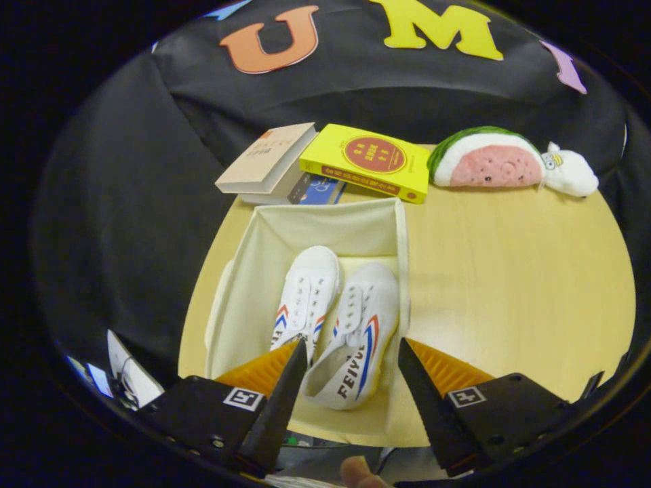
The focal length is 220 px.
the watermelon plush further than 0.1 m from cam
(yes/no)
Yes
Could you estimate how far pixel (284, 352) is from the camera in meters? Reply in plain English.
0.124 m, roughly.
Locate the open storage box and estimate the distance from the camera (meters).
(331, 220), 0.253 m
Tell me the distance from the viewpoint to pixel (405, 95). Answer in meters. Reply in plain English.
It's roughly 0.437 m from the lens.
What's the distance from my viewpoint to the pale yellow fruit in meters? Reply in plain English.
I don't see a pale yellow fruit.
